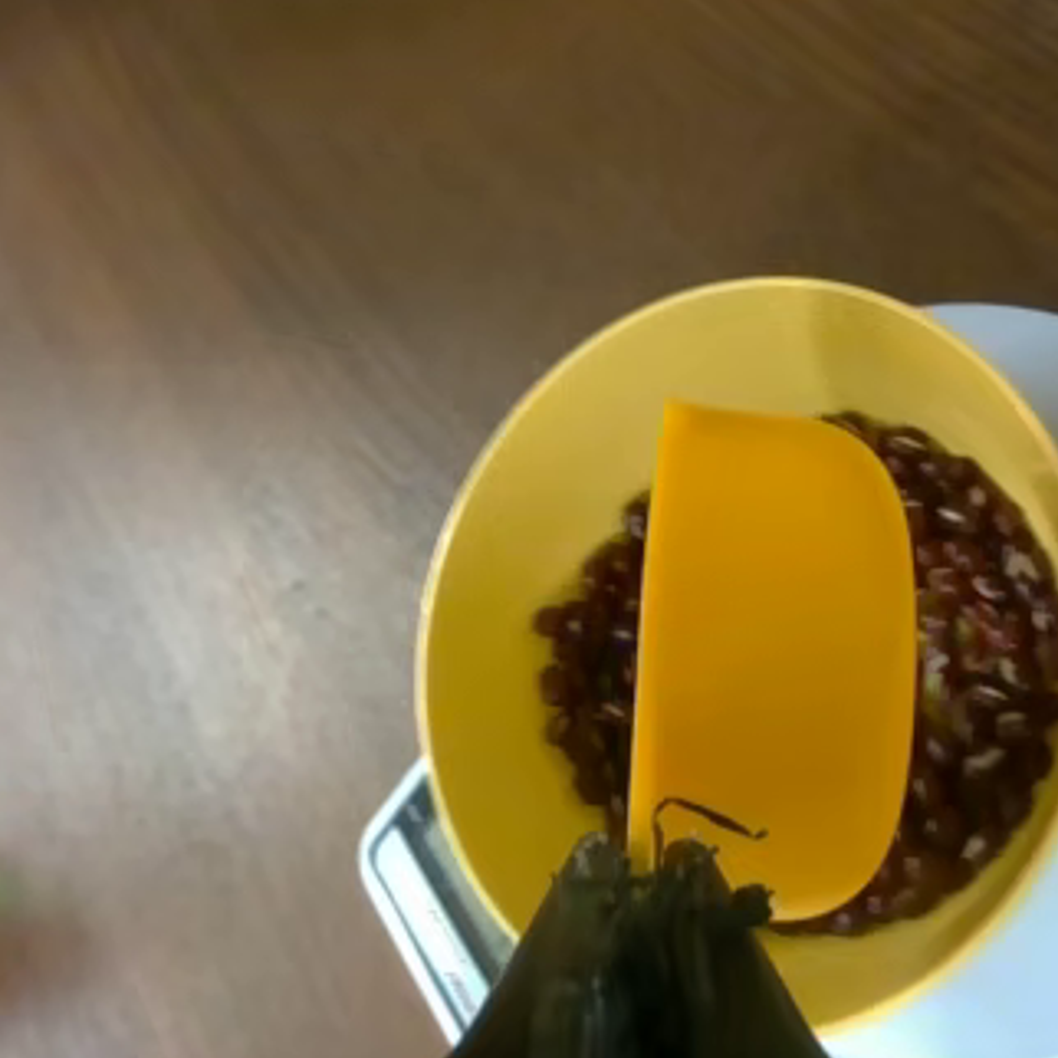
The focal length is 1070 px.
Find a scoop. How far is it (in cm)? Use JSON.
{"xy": [777, 566], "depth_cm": 11.2}
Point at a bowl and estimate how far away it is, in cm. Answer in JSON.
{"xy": [770, 343], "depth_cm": 18.9}
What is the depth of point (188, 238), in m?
0.41
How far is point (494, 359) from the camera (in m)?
0.32
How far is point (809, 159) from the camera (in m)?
0.28
